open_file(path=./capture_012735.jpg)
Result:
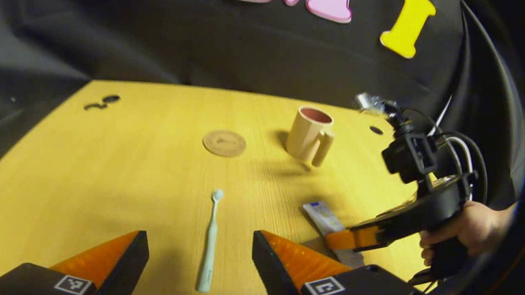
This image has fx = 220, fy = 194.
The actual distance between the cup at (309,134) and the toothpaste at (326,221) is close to 18 centimeters.
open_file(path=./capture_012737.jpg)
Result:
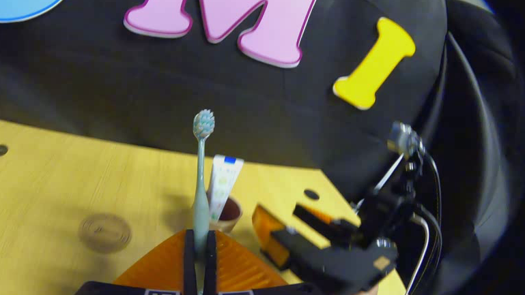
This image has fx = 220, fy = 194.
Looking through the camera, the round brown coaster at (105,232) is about 26 centimeters away.
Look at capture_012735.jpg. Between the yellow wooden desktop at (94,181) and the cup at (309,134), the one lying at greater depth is the cup.
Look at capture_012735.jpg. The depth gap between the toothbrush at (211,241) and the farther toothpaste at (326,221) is 7 centimeters.
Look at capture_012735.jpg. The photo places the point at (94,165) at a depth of 29 centimeters.
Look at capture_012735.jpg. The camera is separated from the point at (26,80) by 34 centimeters.
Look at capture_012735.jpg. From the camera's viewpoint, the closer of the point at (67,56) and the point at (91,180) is the point at (91,180).
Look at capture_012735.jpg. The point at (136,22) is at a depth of 42 centimeters.
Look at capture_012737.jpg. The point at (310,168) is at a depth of 75 centimeters.
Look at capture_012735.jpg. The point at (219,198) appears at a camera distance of 33 centimeters.
